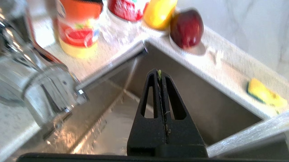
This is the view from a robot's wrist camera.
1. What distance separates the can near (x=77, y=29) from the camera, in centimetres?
20.3 centimetres
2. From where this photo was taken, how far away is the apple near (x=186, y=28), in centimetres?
33.9 centimetres
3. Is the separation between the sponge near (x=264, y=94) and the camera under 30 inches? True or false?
true
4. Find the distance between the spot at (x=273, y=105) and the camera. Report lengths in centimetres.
36.5 centimetres
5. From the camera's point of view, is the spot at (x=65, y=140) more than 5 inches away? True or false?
true
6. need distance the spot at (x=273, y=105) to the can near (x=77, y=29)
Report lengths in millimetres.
473 millimetres
